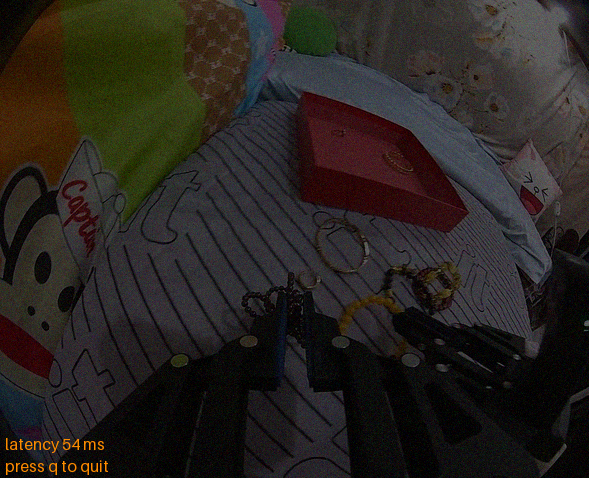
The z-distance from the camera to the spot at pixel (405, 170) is 35 cm.
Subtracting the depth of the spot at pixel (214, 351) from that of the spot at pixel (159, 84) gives 3 cm.
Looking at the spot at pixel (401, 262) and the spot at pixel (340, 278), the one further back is the spot at pixel (401, 262).
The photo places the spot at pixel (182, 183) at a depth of 21 cm.
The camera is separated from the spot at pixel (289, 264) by 19 cm.
